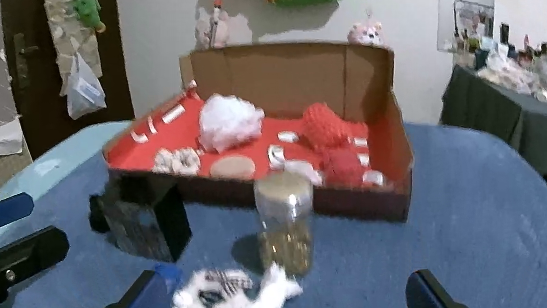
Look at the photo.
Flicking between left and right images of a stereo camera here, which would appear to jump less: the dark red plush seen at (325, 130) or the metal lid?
the dark red plush

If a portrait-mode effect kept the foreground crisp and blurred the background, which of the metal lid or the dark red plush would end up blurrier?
the dark red plush

